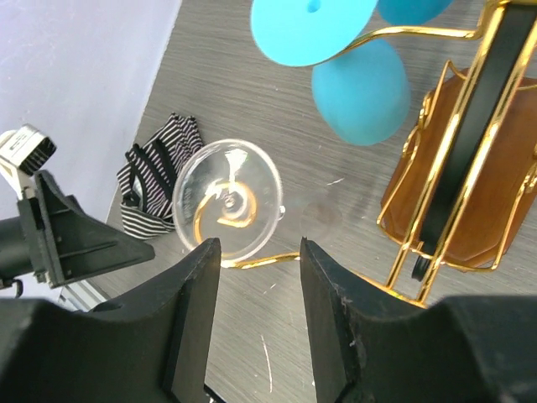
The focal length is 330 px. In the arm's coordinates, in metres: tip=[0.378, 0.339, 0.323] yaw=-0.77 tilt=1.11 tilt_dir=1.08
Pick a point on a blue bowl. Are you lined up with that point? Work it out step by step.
Blue bowl: at (361, 88)
Spot straight below the gripper: (380, 254)
Gap right in the picture ≈ 0.028 m, ignoring height (the point only appears left of the landing spot because of the viewpoint)
Gap up in the picture ≈ 0.119 m
Picture right, in the arm's axes = (cos(yaw), sin(yaw)) = (cos(-0.77), sin(-0.77)) = (0.718, -0.696)
Picture up, in the arm's axes = (-sin(yaw), cos(yaw)) = (0.696, 0.718)
Move = gap right * picture right + gap up * picture up = 0.028 * (0.718, -0.696) + 0.119 * (0.696, 0.718) = (0.103, 0.066) m
Target = tip + move = (0.378, 0.339) + (0.103, 0.066) = (0.481, 0.405) m
Length of the move = sqrt(0.103^2 + 0.066^2) = 0.122 m
Lined up (within 0.02 m)? 0.122 >= 0.02, so no
